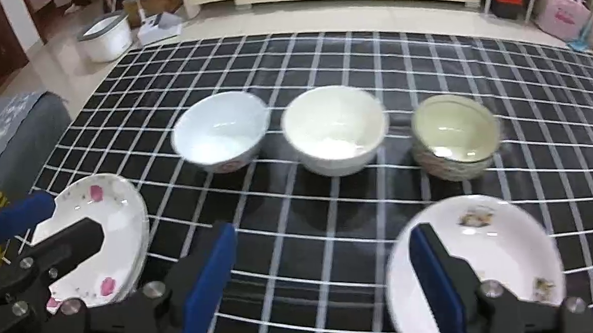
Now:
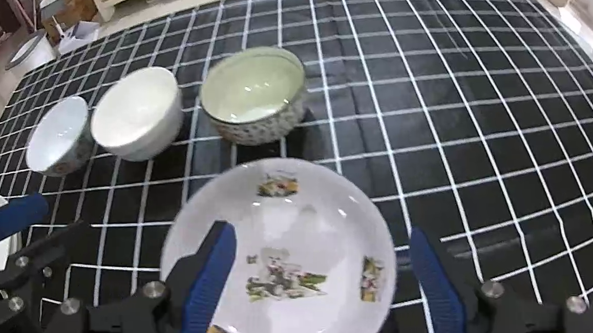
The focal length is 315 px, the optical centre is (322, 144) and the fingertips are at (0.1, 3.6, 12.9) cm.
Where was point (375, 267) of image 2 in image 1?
[546, 285]
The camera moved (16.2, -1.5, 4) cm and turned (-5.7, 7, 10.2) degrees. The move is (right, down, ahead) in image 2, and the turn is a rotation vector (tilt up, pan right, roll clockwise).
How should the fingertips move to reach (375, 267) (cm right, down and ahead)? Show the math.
Same point in image 1: (546, 285)
Lens distortion: too large to triangulate
Depth ≈ 21.0 cm
Right of the camera ≈ 3.8 cm
Down from the camera ≈ 8.7 cm
Offset = (right, down, depth) - fingertips = (3.8, 8.7, 21.0) - (0.1, 3.6, 12.9) = (3.7, 5.1, 8.1) cm
Would closing now pinch that exact spot? no
